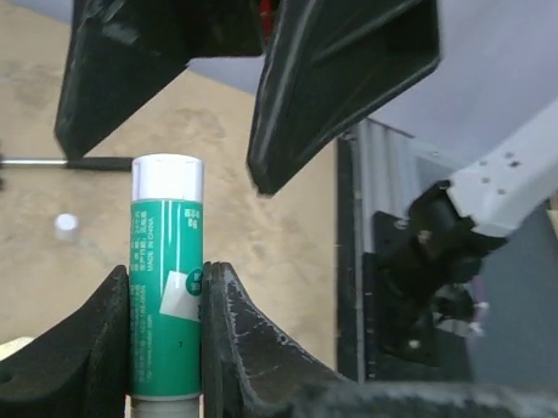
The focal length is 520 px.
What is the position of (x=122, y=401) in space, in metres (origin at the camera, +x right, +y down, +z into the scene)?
(-0.018, 0.022, 0.057)

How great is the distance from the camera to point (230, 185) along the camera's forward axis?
643 mm

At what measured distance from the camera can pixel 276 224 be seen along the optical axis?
2.086 feet

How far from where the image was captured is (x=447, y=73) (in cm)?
77.5

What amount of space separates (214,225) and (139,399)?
52.4 centimetres

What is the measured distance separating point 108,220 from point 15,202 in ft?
0.316

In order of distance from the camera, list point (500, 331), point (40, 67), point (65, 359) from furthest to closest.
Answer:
point (500, 331) > point (40, 67) > point (65, 359)

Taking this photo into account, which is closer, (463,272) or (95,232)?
(95,232)

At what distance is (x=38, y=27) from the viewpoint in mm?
670

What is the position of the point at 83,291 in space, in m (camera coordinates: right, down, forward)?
(-0.185, 0.078, 0.475)

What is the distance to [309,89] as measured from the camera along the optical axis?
144 mm

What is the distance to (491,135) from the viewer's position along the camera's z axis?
846 millimetres

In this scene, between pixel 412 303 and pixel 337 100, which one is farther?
pixel 412 303

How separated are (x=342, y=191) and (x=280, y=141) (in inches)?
23.34

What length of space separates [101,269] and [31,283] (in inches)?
2.68

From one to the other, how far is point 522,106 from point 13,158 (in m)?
0.694

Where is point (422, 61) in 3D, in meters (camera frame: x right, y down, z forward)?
(0.045, -0.048, 0.174)

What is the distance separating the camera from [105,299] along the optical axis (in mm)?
107

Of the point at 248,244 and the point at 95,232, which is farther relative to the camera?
the point at 248,244

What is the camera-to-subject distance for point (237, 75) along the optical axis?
76.8cm

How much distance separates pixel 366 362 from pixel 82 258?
31.0 centimetres

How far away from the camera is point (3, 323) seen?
16.69 inches

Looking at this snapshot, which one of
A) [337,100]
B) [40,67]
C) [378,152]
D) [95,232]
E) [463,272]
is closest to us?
[337,100]
